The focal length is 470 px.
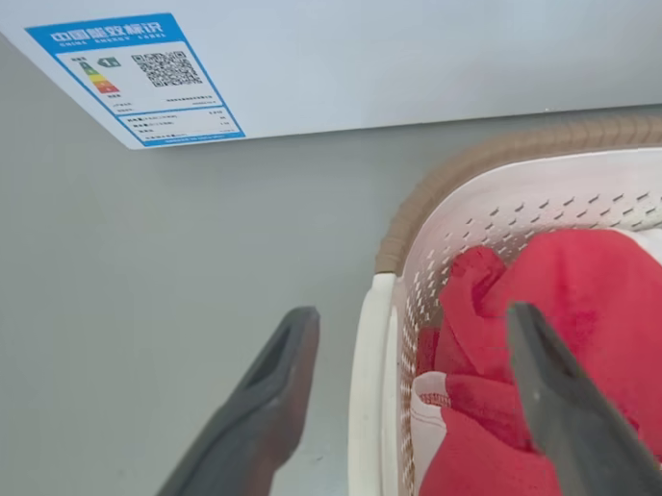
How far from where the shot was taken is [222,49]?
0.203 meters

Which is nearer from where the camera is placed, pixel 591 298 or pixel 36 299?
pixel 591 298

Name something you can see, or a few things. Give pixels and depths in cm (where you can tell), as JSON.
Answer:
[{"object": "red garment", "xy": [597, 301], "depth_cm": 19.9}, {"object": "blue label", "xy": [135, 75]}]

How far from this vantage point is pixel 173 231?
33.6 centimetres

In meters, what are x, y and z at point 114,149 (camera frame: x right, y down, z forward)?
(-0.153, -0.071, 0.364)

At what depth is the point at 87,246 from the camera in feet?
1.138

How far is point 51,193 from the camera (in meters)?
0.364

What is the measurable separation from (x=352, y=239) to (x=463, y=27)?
0.518ft

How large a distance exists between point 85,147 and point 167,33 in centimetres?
20.6

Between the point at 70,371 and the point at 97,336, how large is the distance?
1.02 inches

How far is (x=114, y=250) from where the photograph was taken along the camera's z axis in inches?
13.47

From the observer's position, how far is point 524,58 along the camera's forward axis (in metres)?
0.190

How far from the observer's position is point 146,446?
300 mm

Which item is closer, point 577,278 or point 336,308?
point 577,278

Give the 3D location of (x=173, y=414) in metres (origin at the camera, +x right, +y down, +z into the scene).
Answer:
(-0.094, 0.101, 0.303)

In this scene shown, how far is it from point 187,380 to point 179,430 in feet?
0.096

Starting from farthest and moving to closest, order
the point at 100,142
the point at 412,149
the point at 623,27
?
the point at 100,142 → the point at 412,149 → the point at 623,27

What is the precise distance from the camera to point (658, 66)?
0.186 metres
